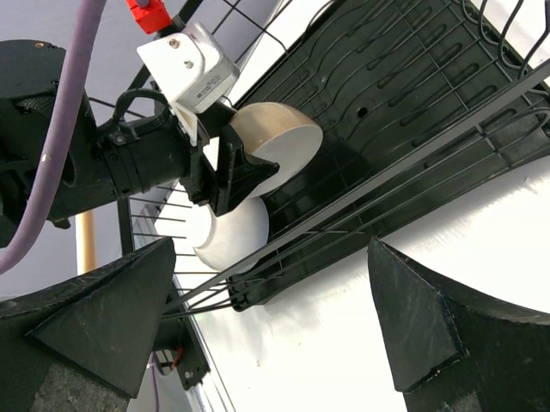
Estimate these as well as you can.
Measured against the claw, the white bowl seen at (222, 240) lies left.
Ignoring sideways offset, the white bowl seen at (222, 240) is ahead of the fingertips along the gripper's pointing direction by 140 millimeters.
